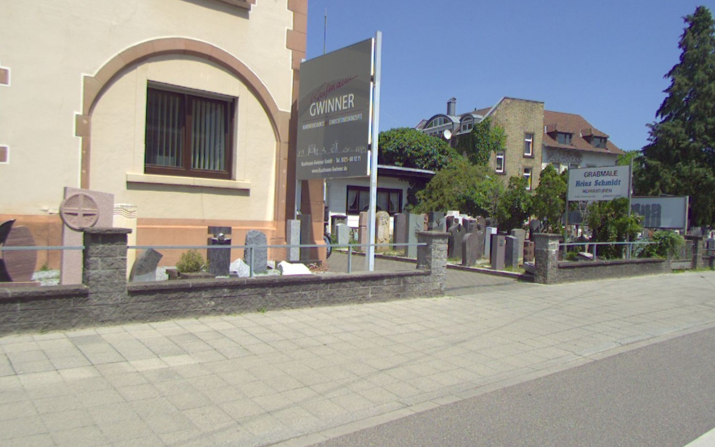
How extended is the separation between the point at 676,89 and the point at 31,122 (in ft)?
142

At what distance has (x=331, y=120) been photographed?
384 inches

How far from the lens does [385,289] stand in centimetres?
866

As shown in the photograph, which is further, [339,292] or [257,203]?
[257,203]

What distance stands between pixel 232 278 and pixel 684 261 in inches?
579

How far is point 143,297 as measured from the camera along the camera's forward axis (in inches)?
240

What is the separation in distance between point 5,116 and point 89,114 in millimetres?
1208

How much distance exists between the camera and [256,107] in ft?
34.6

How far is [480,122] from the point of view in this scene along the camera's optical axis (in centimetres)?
4902

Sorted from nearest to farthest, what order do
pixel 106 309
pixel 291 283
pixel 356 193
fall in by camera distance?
pixel 106 309 → pixel 291 283 → pixel 356 193

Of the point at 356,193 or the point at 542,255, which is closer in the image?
the point at 542,255

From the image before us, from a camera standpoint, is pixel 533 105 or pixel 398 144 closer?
pixel 398 144

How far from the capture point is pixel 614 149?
55127 millimetres

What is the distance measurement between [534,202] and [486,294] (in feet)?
36.0

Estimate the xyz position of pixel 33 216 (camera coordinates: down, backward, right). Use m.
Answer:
(-0.10, -7.87, -4.88)

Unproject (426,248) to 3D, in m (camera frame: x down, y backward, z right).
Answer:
(0.40, -9.50, 1.16)

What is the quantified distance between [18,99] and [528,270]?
424 inches

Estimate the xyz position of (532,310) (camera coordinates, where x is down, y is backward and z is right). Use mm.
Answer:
(1308, -8714, 2689)

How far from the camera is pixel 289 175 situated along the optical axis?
1105 centimetres

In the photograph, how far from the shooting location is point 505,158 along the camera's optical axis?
50701 millimetres

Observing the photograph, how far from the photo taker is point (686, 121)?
4034cm

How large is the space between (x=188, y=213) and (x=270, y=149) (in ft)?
7.01

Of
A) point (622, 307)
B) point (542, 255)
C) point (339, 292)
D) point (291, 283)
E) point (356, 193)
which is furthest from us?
point (356, 193)
